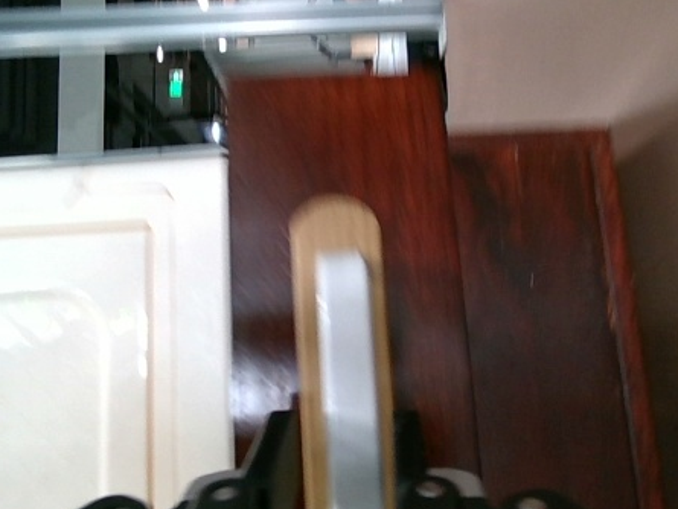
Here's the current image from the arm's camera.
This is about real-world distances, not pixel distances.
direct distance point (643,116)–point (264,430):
23.1 centimeters
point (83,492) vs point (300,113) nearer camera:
point (300,113)
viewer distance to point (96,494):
29.7 centimeters
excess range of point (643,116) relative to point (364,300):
12.6 centimeters
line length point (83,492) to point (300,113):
22.9 centimeters
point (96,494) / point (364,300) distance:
22.2 centimeters
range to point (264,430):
14.9 centimeters
